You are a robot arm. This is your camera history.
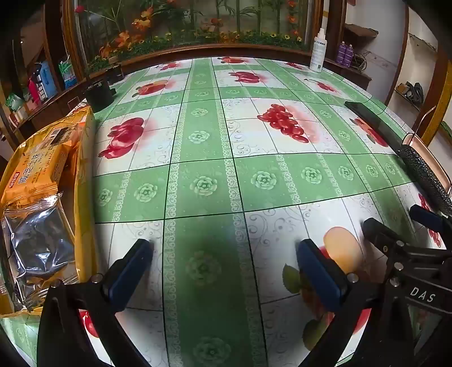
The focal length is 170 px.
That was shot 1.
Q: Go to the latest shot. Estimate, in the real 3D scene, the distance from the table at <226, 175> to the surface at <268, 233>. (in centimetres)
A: 6.3
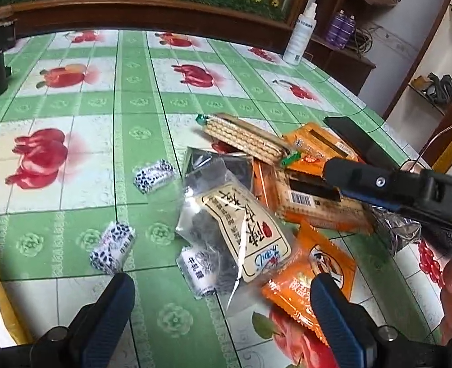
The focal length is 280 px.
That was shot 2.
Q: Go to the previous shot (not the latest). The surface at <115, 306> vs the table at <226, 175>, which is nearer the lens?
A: surface at <115, 306>
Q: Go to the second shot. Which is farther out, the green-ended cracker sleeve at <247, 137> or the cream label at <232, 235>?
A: green-ended cracker sleeve
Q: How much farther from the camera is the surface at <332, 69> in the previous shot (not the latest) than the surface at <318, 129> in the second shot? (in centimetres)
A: 55.7
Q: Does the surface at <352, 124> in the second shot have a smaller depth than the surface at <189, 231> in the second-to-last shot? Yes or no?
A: no
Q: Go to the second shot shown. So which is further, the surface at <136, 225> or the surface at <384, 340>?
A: surface at <136, 225>
